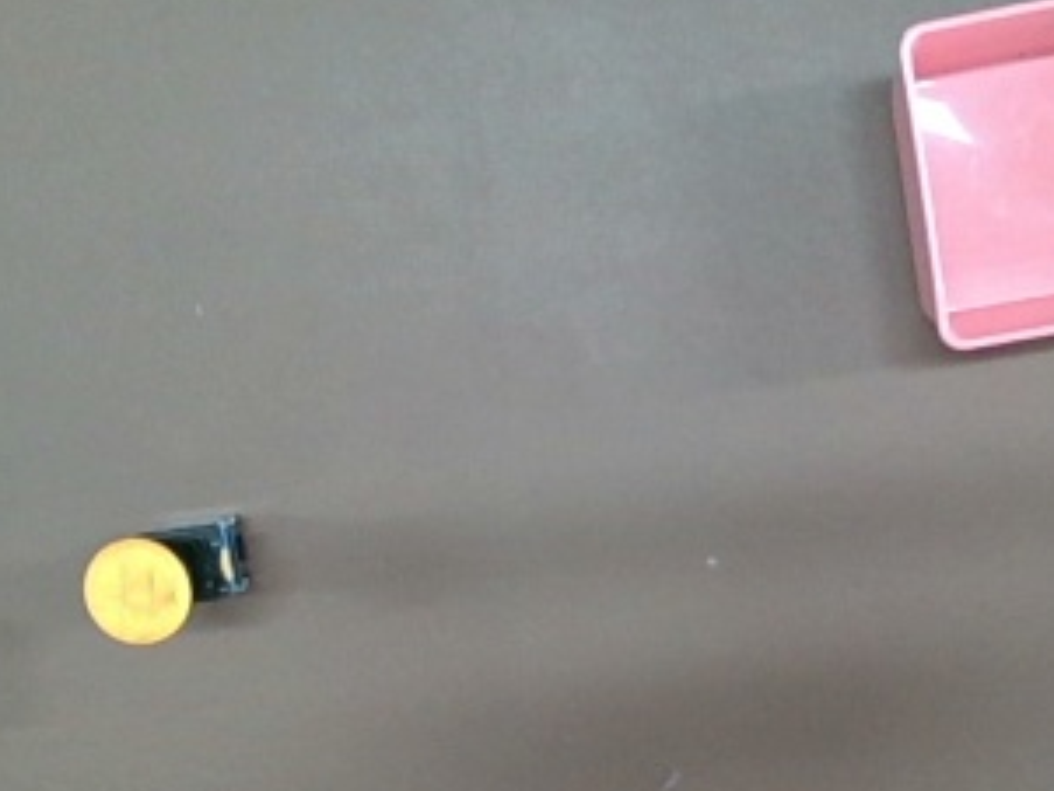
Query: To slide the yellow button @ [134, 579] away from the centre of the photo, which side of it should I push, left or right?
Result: right
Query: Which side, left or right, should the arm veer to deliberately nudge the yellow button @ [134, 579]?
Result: left
